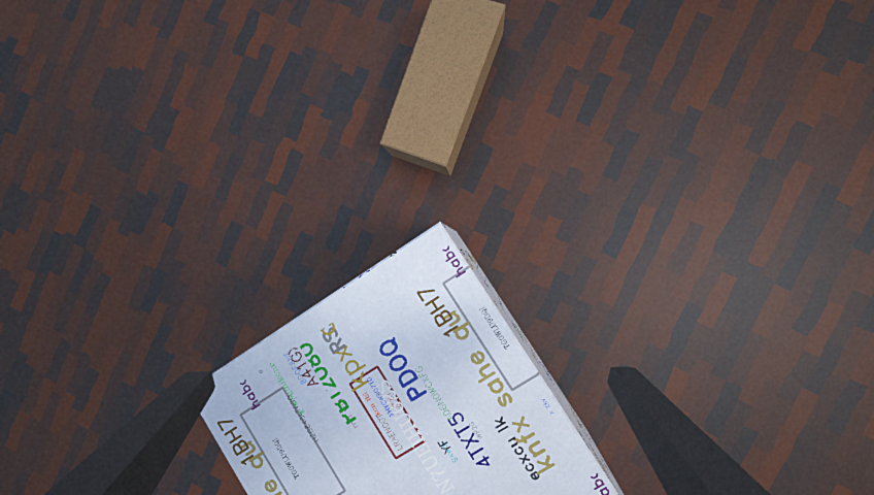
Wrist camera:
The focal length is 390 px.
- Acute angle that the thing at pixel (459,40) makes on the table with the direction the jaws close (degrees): 70°
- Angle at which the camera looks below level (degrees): 83°
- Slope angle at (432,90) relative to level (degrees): 0°
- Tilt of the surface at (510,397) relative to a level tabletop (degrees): 0°
